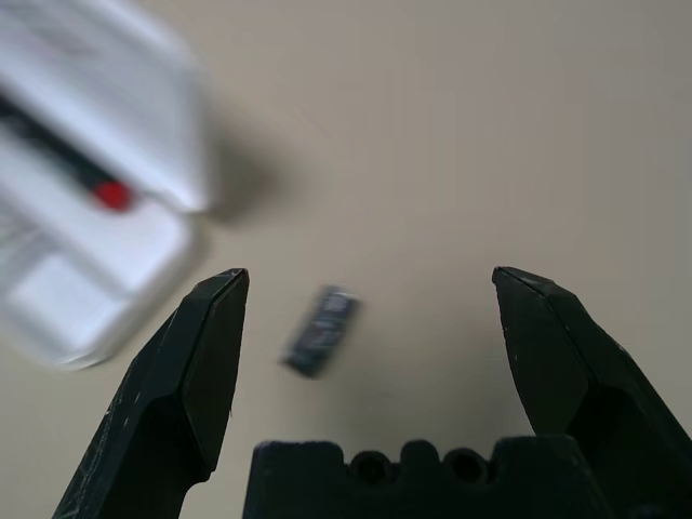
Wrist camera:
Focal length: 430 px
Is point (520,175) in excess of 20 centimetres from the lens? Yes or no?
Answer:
Yes.
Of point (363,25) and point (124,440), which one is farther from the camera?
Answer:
Point (363,25).
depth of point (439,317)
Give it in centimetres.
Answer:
Roughly 21.2 centimetres.
